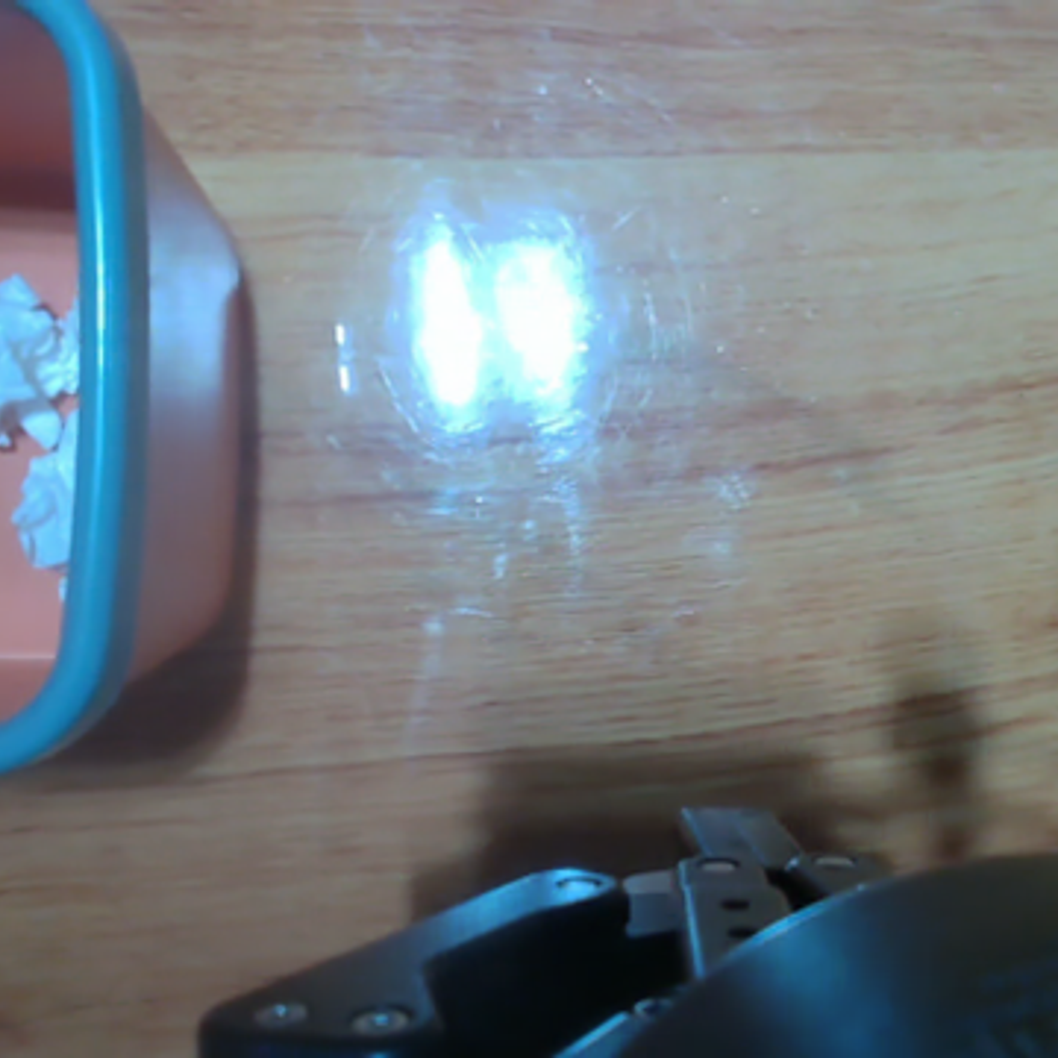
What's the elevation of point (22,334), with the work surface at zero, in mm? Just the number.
32
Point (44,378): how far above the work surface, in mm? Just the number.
23
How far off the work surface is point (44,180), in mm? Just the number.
17
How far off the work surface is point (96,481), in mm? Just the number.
146
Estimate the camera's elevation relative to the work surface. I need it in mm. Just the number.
397
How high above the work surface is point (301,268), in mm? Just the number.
0
